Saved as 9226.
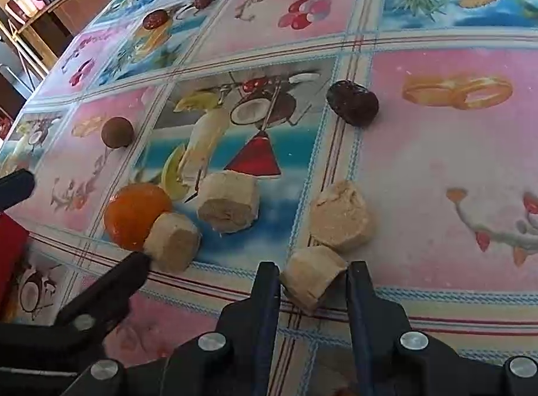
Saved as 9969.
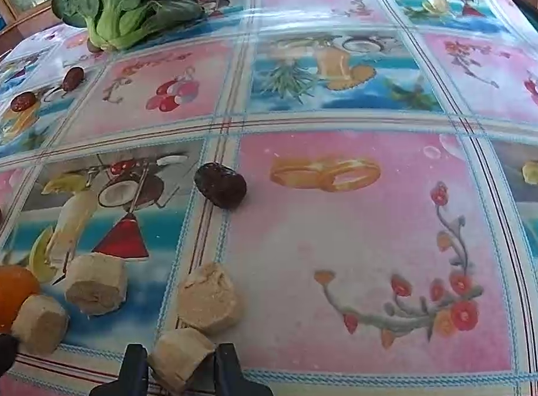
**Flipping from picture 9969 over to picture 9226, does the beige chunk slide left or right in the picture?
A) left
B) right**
B

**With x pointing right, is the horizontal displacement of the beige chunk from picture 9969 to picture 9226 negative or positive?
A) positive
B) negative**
A

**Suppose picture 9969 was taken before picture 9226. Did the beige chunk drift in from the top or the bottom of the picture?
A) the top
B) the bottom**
B

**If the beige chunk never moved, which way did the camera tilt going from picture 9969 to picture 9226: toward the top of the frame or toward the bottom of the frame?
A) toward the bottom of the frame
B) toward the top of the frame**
A

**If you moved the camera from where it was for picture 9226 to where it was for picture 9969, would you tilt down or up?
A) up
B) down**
A

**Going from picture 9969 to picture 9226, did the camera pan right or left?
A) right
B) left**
B

